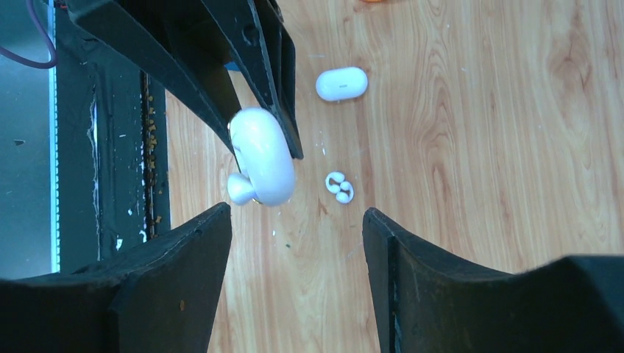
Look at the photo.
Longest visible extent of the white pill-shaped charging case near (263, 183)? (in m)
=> about 0.048 m
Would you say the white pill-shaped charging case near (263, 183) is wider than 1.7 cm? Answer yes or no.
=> yes
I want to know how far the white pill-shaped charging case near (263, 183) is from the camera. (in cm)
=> about 15.5 cm
